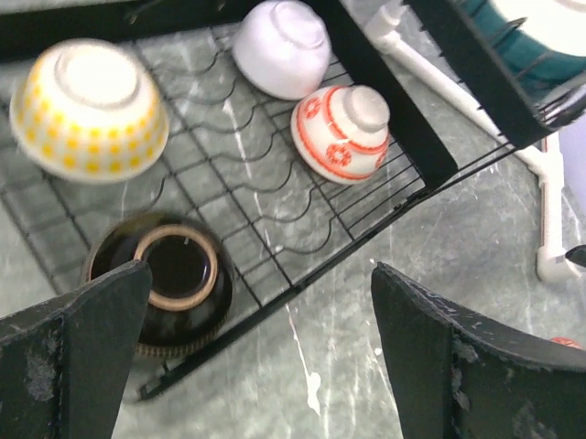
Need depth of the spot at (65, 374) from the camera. 0.087m
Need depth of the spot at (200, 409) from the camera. 0.302m
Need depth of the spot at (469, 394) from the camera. 0.075m
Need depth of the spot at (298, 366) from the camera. 0.352m
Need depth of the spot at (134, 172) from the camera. 0.316m
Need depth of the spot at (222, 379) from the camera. 0.318m
